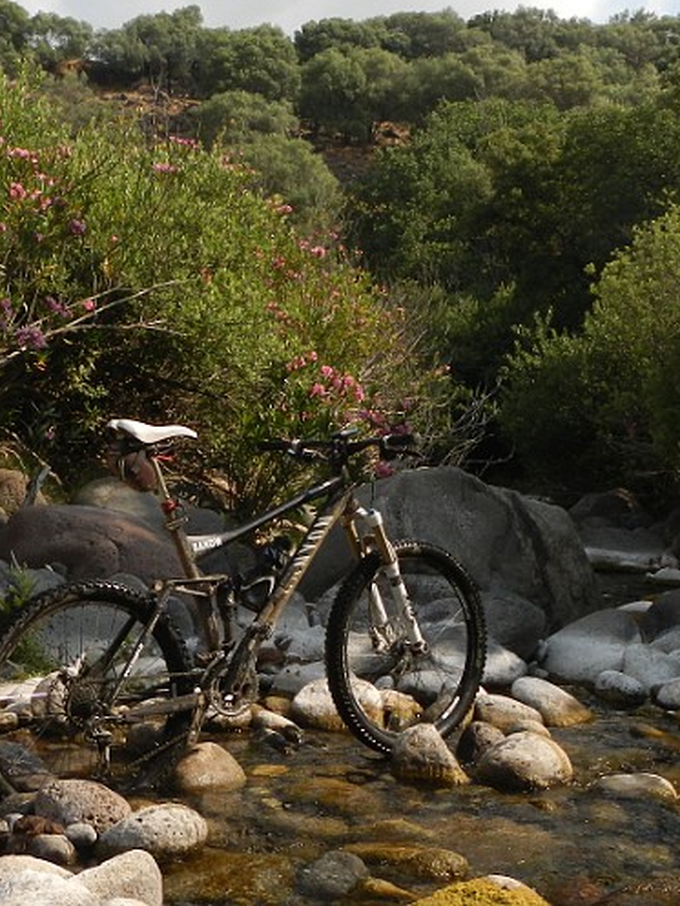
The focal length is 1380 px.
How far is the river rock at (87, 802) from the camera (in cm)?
521.9
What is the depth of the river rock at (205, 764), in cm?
596.5
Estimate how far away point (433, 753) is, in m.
6.273
